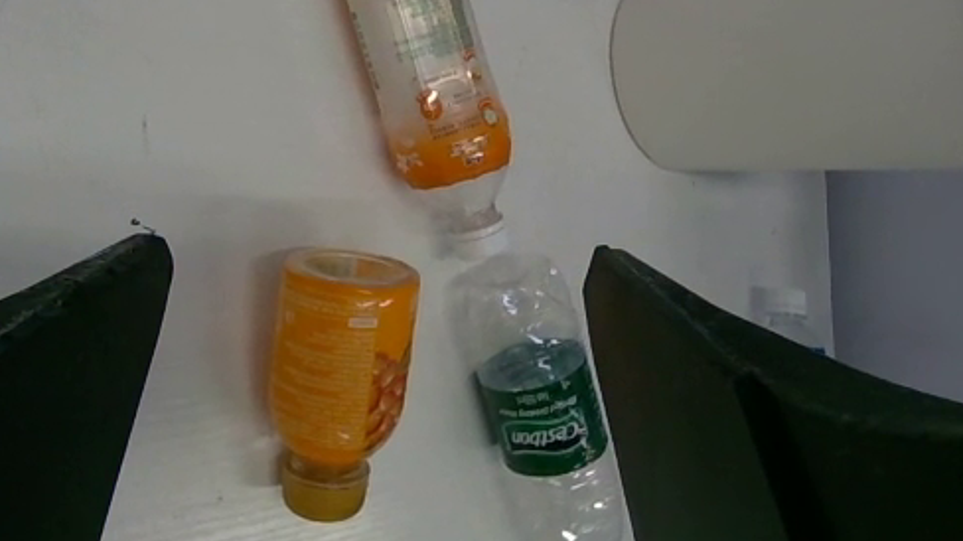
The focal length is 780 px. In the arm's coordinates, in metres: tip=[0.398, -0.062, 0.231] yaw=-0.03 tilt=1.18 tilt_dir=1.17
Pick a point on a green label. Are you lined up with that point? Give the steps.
Green label: pixel (551, 433)
Where the gripper would land if lowered vertically: (46, 275)
Offset right in the image ≈ 0.253 m
Offset up in the image ≈ -0.081 m
Image right, in the arm's axes = (cos(yaw), sin(yaw)) = (cos(-0.03), sin(-0.03)) = (1.000, -0.030)
Image up, in the arm's axes = (-sin(yaw), cos(yaw)) = (0.030, 1.000)
Move = offset right * image right + offset up * image up = 0.253 * (1.000, -0.030) + (-0.081) * (0.030, 1.000) = (0.251, -0.089) m
New position = tip + move = (0.398, -0.062) + (0.251, -0.089) = (0.649, -0.151) m
Length of the move = sqrt(0.251^2 + (-0.089)^2) = 0.266 m
Lined up (within 0.02 m)? 0.266 >= 0.02, so no
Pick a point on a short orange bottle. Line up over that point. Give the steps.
Short orange bottle: pixel (350, 303)
Where the gripper would land if lowered vertically: (46, 275)
Offset right in the image ≈ 0.102 m
Offset up in the image ≈ -0.010 m
Image right, in the arm's axes = (cos(yaw), sin(yaw)) = (cos(-0.03), sin(-0.03)) = (1.000, -0.030)
Image up, in the arm's axes = (-sin(yaw), cos(yaw)) = (0.030, 1.000)
Move = offset right * image right + offset up * image up = 0.102 * (1.000, -0.030) + (-0.010) * (0.030, 1.000) = (0.102, -0.013) m
New position = tip + move = (0.398, -0.062) + (0.102, -0.013) = (0.500, -0.075) m
Length of the move = sqrt(0.102^2 + (-0.013)^2) = 0.103 m
Already lined up (within 0.02 m)? 0.103 >= 0.02, so no
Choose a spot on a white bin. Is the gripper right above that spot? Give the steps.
White bin: pixel (849, 38)
Where the gripper would land if lowered vertically: (46, 275)
Offset right in the image ≈ 0.372 m
Offset up in the image ≈ 0.138 m
Image right, in the arm's axes = (cos(yaw), sin(yaw)) = (cos(-0.03), sin(-0.03)) = (1.000, -0.030)
Image up, in the arm's axes = (-sin(yaw), cos(yaw)) = (0.030, 1.000)
Move = offset right * image right + offset up * image up = 0.372 * (1.000, -0.030) + 0.138 * (0.030, 1.000) = (0.376, 0.127) m
New position = tip + move = (0.398, -0.062) + (0.376, 0.127) = (0.774, 0.065) m
Length of the move = sqrt(0.376^2 + 0.127^2) = 0.397 m
Lined up (within 0.02 m)? 0.397 >= 0.02, so no
